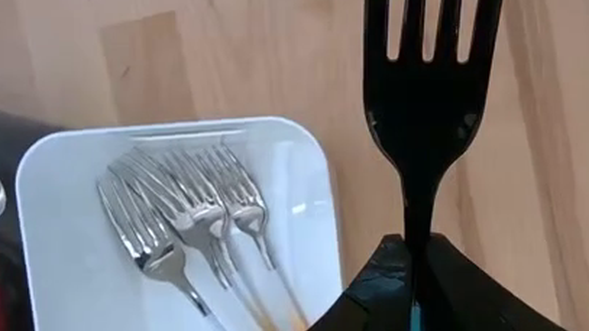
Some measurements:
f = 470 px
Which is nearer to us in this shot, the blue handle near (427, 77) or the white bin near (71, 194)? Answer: The blue handle
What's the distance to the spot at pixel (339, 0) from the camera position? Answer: Around 10.6in
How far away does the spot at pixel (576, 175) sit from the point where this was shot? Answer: Around 9.6in
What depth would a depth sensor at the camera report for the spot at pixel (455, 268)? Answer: Around 3.3in
